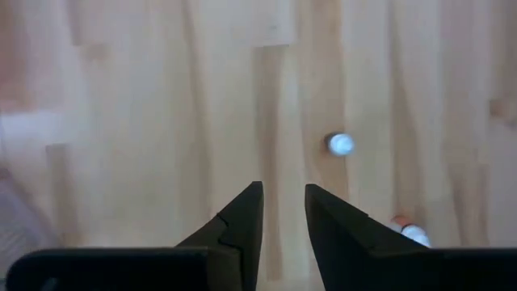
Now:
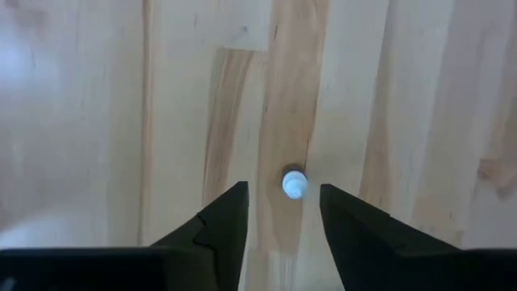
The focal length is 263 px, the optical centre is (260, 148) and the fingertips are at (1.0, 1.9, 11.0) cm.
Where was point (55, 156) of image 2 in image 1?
[126, 165]
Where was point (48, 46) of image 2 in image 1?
[112, 75]
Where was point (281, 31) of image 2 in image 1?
[304, 24]
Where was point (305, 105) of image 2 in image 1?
[334, 82]
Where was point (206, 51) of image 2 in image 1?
[244, 51]
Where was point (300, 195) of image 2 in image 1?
[348, 150]
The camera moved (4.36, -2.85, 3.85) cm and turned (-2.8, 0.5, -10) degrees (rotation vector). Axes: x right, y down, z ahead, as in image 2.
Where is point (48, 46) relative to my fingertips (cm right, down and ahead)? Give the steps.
Match in image 1: (112, 75)
Lens distortion: small
With the camera's turn undone = (112, 75) rotated by (2.8, -0.5, 10) degrees = (123, 35)
Parallax in x = 123 - 48 = 75 px
Pixels from centre = 123 - 260 = -137 px
Depth = (focal length · move right - pixels from centre · move ahead) / parallax = (263 · 4.36 - (-137) · 3.85) / 75 = (1146.68 - (-527.45)) / 75 = 1674.13 / 75 = 22.3 cm
Right of the camera ≈ -18.3 cm
Down from the camera ≈ -8.8 cm
Offset = (right, down, depth) - fingertips = (-18.3, -8.8, 22.3) - (1.0, 1.9, 11.0) = (-19.3, -10.7, 11.3) cm
Is that point where the fingertips would close? no
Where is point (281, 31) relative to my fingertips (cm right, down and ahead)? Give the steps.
Match in image 1: (304, 24)
Lens distortion: small
With the camera's turn undone = (304, 24) rotated by (2.8, -0.5, 10) degrees = (325, 18)
Parallax in x = 325 - 281 = 44 px
Pixels from centre = 325 - 260 = 65 px
Depth = (focal length · move right - pixels from centre · move ahead) / parallax = (263 · 4.36 - 65 · 3.85) / 44 = (1146.68 - 250.25) / 44 = 896.43 / 44 = 20.4 cm
Right of the camera = (x - centre x) · depth / focal length = (281 - 260) · 20.4 / 263 = 1.6 cm
Down from the camera = (y - centre y) · depth / focal length = (31 - 148) · 20.4 / 263 = -9.1 cm
Offset = (right, down, depth) - fingertips = (1.6, -9.1, 20.4) - (1.0, 1.9, 11.0) = (0.6, -11.0, 9.4) cm
Is that point where the fingertips would close? no
